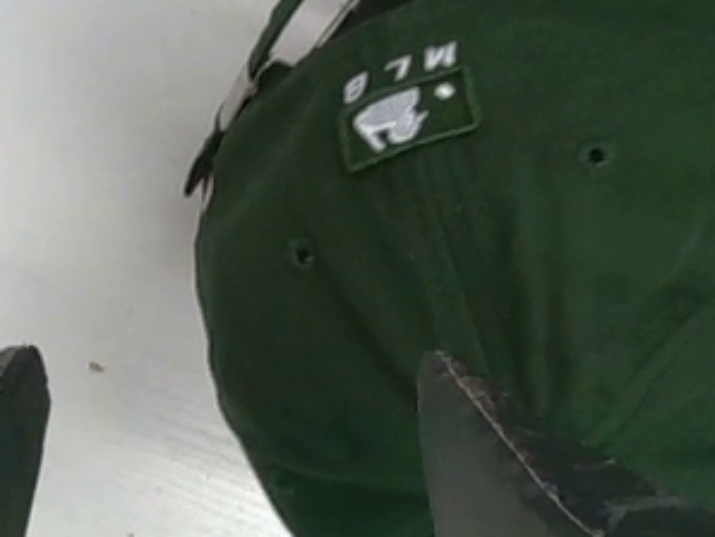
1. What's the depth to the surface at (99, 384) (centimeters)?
~42.3 centimeters
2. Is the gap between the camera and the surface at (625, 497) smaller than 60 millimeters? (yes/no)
no
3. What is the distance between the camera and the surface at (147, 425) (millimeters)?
~427 millimeters
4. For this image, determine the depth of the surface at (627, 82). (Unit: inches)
~8.1 inches
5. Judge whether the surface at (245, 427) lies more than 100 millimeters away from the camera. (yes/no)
yes
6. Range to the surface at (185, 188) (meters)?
~0.422 meters
